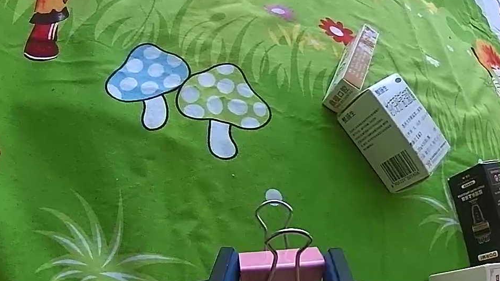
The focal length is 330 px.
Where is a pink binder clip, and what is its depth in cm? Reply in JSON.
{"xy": [274, 274], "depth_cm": 11.2}
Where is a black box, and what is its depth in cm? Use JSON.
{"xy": [479, 190], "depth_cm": 22.4}
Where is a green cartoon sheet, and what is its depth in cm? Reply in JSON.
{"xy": [113, 45], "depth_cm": 18.1}
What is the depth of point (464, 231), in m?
0.238
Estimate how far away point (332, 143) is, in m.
0.218
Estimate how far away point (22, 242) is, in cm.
12.1
